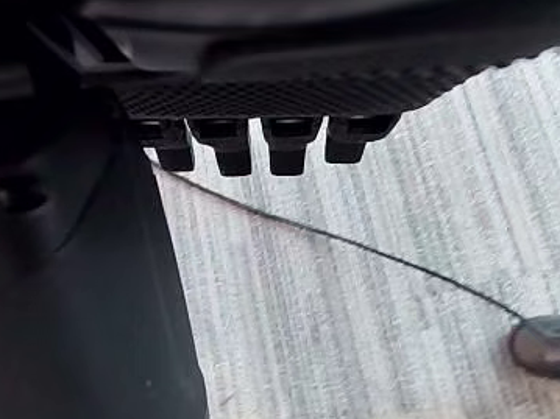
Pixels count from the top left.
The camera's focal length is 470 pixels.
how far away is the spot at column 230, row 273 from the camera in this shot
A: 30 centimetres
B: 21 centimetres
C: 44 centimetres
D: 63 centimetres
D
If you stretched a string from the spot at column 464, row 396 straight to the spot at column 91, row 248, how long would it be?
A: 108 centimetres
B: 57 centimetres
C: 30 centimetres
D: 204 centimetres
B
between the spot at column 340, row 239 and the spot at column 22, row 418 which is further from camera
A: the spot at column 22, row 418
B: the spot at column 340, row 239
B
